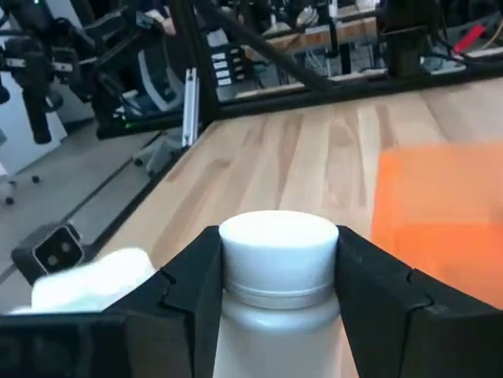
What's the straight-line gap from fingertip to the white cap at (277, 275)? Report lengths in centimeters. 1.9 cm
